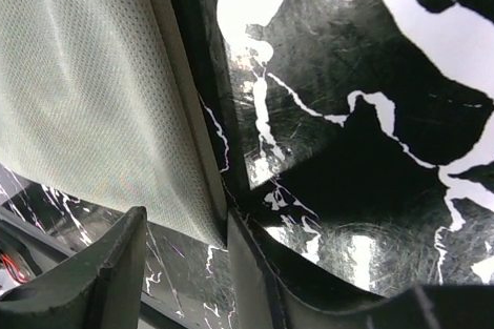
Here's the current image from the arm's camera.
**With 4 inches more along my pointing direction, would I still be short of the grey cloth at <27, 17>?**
no

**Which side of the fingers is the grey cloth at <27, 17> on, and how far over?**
left 5.3 centimetres

